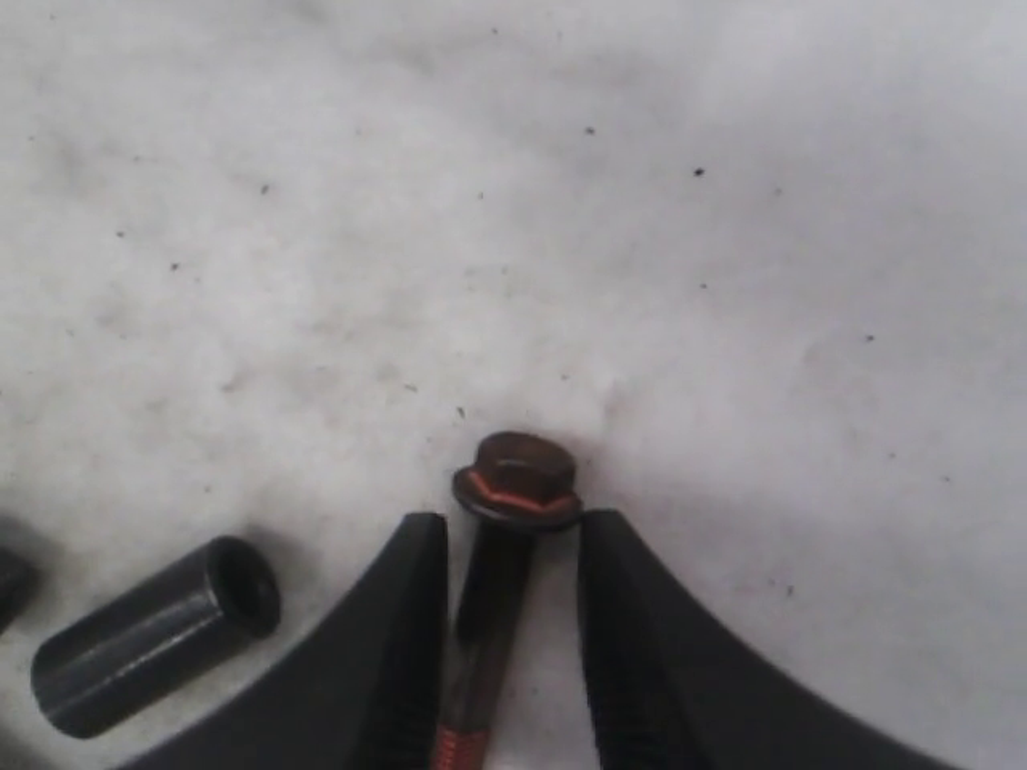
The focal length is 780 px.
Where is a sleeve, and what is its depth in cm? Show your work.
Pixel: (153, 642)
Edge pixels: (128, 592), (182, 683)
Size in the image = √((182 - 128)² + (683 - 592)²) = 106 px
Real size ≈ 1.7 cm
Depth = focal length · real size / size in the image = 780 · 1.7 / 106 = 12.5 cm
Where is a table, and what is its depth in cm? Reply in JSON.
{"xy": [674, 223], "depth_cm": 12.7}
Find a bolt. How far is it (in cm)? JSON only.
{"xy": [514, 478], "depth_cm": 12.1}
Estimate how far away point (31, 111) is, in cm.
12.8
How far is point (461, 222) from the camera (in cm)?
12.8
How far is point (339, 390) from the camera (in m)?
0.13
